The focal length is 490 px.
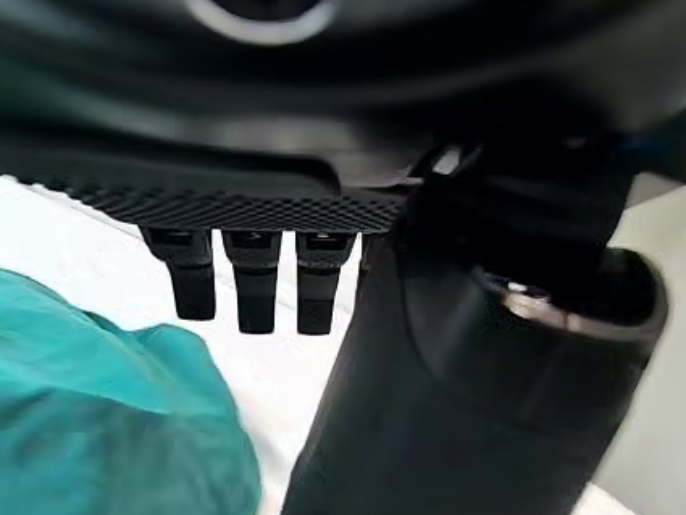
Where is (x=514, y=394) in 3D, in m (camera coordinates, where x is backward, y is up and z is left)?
(-0.049, -0.014, -0.017)

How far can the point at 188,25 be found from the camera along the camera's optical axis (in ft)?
0.154

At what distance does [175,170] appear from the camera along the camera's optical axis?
0.062 m

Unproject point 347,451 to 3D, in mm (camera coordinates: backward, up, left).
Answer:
(-59, -24, -1)

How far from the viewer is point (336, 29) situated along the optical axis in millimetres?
48

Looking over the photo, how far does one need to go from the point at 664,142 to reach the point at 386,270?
0.034 meters

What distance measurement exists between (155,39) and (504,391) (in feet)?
0.155

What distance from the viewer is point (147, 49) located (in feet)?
0.157

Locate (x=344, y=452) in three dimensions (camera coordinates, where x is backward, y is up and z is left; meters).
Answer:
(-0.059, -0.025, 0.000)

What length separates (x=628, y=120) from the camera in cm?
5.9

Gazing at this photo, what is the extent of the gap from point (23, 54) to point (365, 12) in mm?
33

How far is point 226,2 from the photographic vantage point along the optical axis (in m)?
0.046

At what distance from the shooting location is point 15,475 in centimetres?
9.9

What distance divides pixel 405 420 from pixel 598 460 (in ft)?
0.069

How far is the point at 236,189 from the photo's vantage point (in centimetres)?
6.8

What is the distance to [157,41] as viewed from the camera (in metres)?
0.048
